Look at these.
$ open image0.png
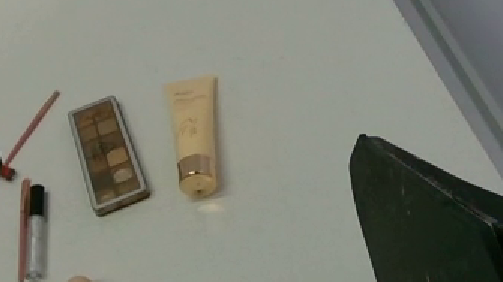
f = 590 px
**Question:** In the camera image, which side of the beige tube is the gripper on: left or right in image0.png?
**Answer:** left

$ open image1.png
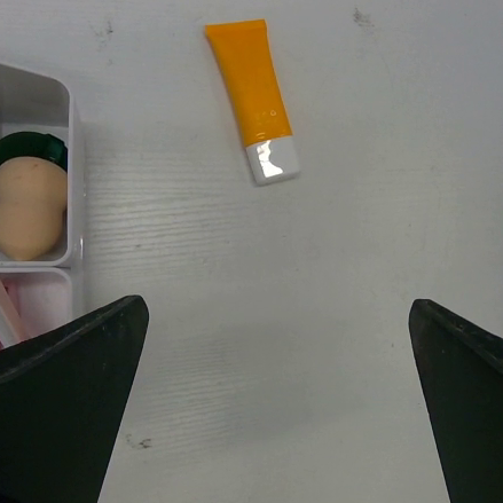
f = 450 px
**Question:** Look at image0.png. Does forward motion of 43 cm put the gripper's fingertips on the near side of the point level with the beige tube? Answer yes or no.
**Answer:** no

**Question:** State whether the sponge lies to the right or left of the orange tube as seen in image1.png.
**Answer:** left

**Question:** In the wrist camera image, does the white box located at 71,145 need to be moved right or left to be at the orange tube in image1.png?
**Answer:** right

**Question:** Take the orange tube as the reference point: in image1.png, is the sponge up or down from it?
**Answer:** down

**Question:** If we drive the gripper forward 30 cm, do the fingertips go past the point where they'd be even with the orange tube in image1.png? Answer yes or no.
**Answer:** yes

